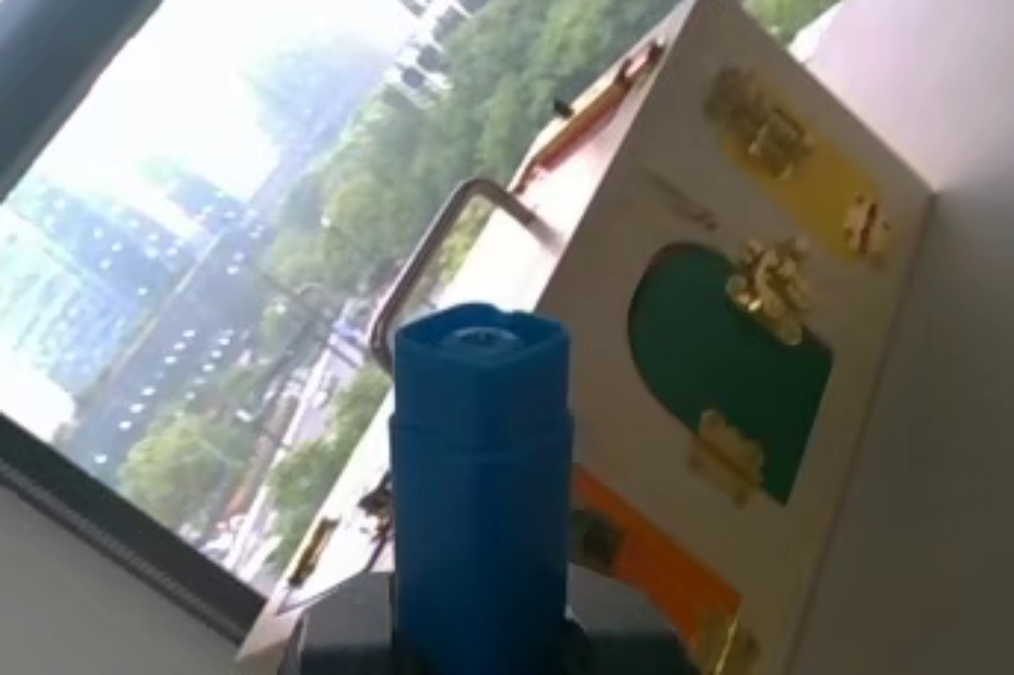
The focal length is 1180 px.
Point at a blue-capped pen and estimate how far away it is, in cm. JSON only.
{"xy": [481, 520], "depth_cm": 7.6}
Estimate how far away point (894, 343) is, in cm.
39.7
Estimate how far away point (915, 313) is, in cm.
39.9
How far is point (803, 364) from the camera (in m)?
0.379
